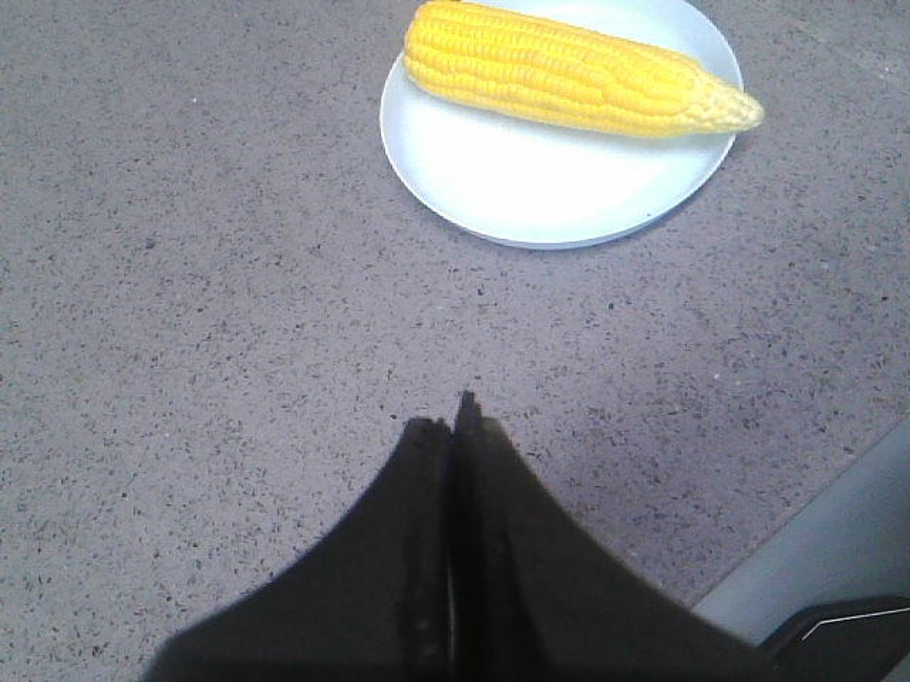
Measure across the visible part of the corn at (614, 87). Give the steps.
Physical span ≈ 18.0 cm
Endpoints: (405, 38), (759, 122)
Span in pixels = √((759 - 405)² + (122 - 38)²) = 364 px
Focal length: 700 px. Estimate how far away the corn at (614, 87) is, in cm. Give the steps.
Distance = focal length × physical span / span in pixels = 700 × 18.0 / 364 = 34.6 cm
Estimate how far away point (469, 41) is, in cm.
35.0
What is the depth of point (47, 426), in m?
0.333
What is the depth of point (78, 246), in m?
0.383
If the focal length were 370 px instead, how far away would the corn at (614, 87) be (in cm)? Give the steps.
Distance = focal length × physical span / span in pixels = 370 × 18.0 / 364 = 18.3 cm
